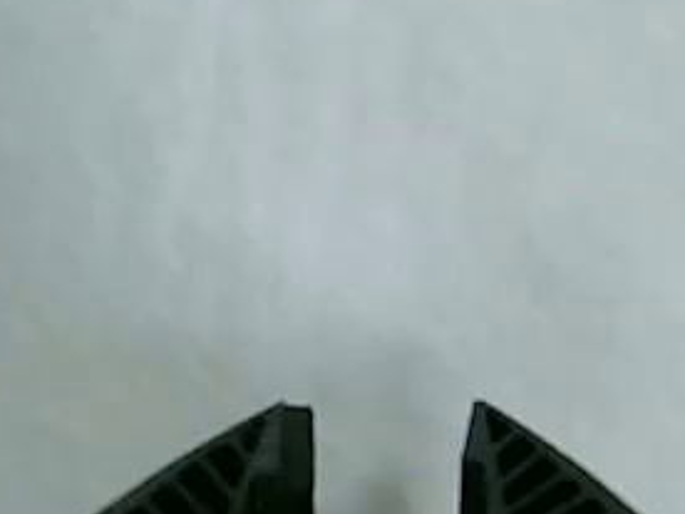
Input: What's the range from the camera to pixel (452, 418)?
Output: 14.1cm
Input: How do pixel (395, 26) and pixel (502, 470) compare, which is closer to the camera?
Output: pixel (502, 470)
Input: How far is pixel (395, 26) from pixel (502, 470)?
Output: 6.2cm
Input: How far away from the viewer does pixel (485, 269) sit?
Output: 14.2cm
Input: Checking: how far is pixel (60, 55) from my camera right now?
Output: 16.1cm
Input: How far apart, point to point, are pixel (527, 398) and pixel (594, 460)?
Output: 1.1cm
